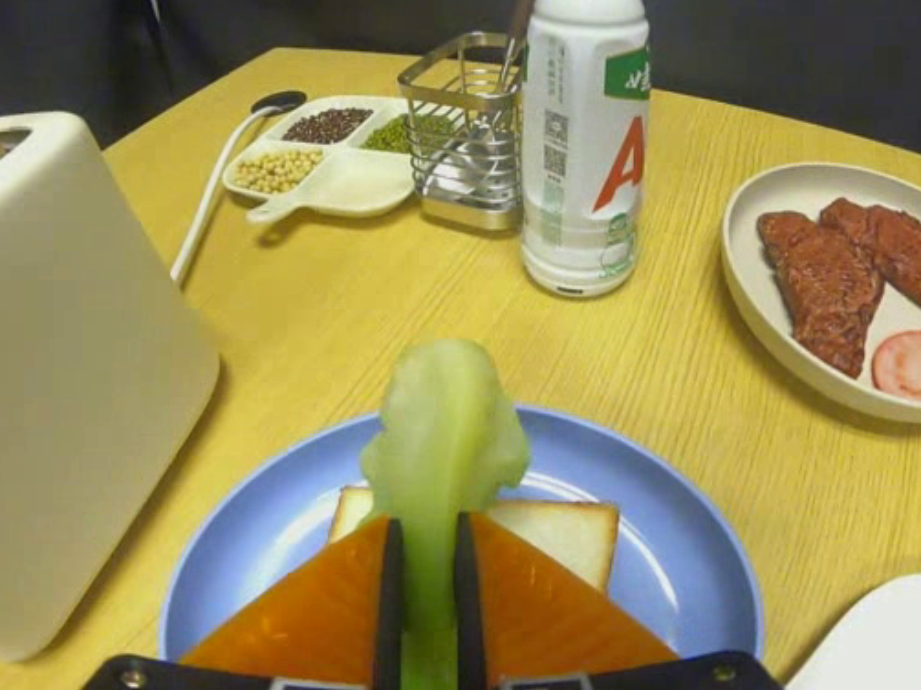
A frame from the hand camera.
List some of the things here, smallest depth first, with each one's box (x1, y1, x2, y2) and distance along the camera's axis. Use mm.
- blue plate: [159, 406, 764, 661]; 179 mm
- bread slice: [328, 485, 619, 591]; 187 mm
- brown fried chicken: [758, 212, 884, 379]; 256 mm
- metal wire basket: [397, 31, 524, 229]; 309 mm
- white divided tray: [220, 95, 412, 216]; 404 mm

